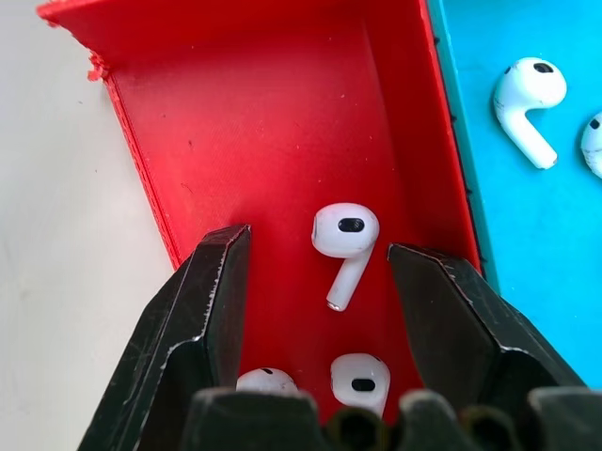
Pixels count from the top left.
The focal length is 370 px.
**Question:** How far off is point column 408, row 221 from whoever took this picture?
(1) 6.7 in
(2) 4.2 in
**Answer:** 2

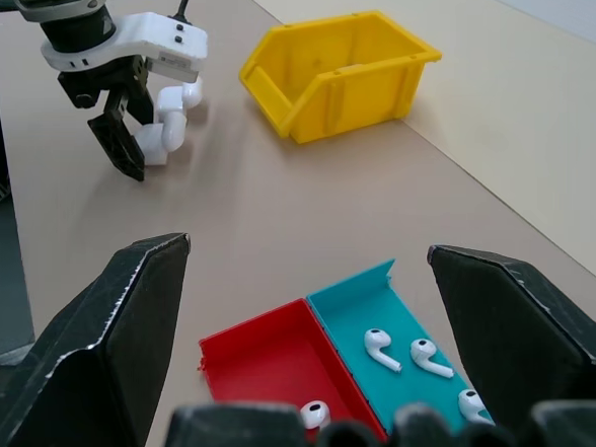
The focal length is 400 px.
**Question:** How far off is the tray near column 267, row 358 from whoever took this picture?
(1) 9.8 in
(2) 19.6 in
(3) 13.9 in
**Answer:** 1

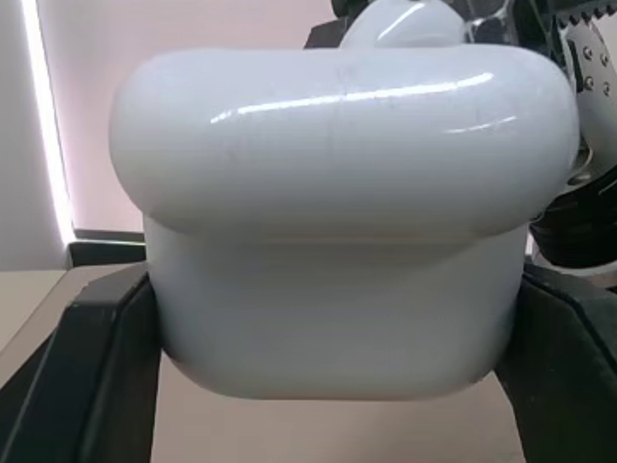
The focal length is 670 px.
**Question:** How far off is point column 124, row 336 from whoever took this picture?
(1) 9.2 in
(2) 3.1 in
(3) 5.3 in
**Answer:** 2

